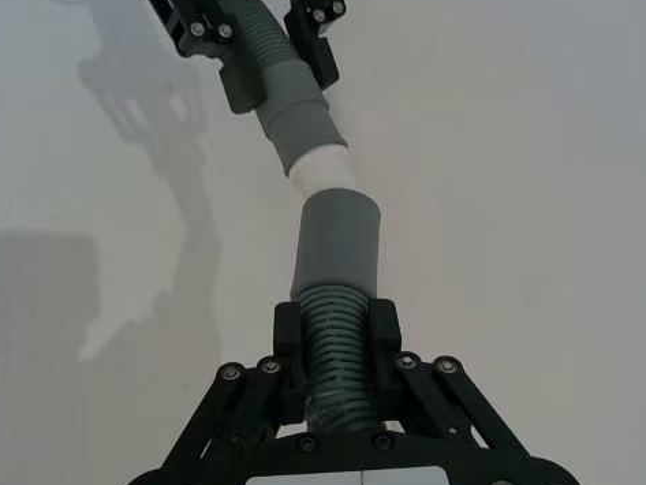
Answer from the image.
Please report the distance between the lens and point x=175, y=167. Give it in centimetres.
37.0 cm.

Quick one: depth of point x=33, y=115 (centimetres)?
36.1 cm.

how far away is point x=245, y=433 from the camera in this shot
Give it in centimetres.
13.6 cm.

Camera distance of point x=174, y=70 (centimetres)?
39.0 cm.

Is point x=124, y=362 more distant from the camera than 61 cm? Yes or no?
No.

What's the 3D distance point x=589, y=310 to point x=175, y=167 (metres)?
0.337 m.

